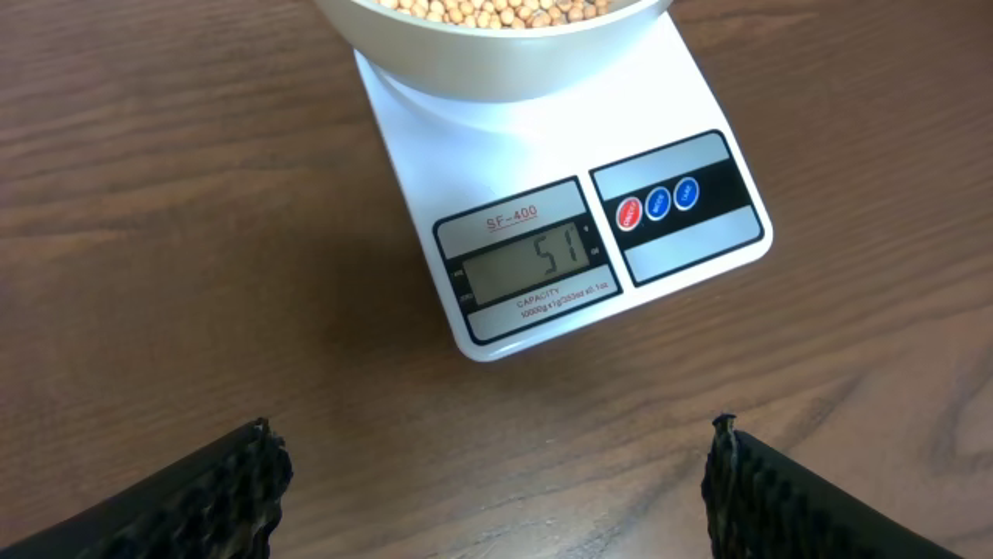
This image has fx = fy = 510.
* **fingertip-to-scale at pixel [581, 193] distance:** 15.0 centimeters
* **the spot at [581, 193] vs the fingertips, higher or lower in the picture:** higher
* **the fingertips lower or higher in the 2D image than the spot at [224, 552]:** higher
